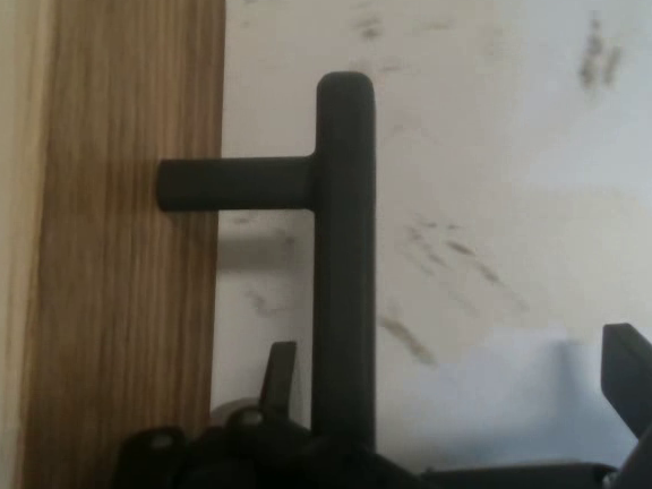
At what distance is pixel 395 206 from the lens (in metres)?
0.24

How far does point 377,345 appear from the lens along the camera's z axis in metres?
0.23

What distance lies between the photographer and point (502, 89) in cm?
23.6

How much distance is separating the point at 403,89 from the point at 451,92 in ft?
0.05

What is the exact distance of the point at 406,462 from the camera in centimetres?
22.2

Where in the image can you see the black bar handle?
(344, 258)

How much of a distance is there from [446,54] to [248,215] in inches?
3.56

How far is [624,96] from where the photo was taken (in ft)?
0.75

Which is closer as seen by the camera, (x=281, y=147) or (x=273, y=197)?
(x=273, y=197)

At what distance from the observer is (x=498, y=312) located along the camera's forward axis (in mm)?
225

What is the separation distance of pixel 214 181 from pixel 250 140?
0.09 m

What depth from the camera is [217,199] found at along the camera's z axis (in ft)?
0.54

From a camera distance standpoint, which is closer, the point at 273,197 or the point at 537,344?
the point at 273,197

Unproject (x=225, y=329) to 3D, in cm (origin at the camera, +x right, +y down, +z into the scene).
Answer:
(-3.5, 3.0, 23.8)

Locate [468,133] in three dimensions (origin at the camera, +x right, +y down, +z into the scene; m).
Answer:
(0.049, -0.039, 0.236)

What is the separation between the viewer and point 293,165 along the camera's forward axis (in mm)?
161

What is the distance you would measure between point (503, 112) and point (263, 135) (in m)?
0.09

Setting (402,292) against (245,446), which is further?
(402,292)
